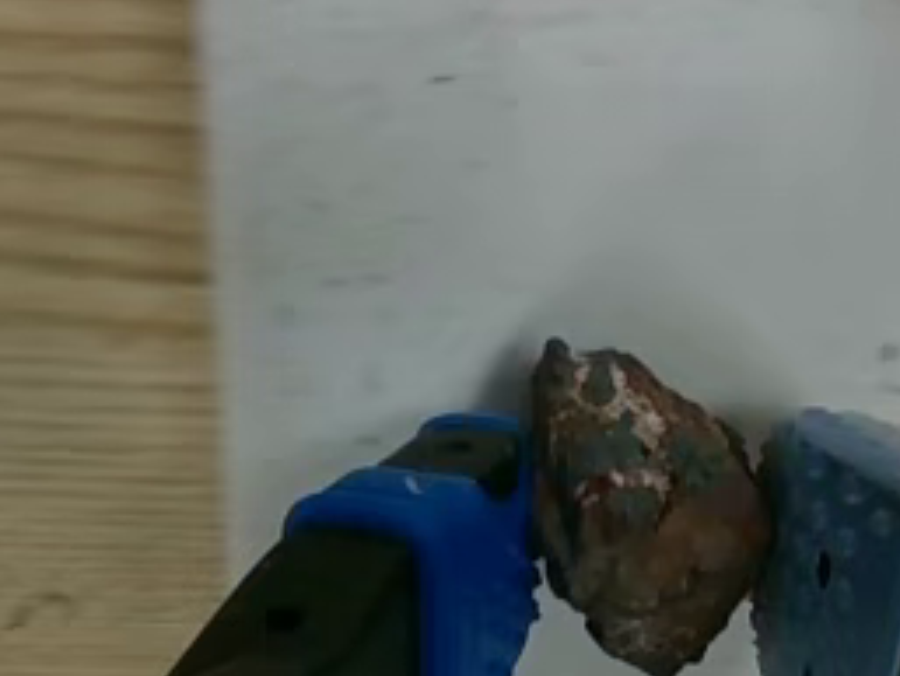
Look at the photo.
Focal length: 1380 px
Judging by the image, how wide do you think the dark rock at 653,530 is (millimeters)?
26 mm
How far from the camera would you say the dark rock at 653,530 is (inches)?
4.9 in
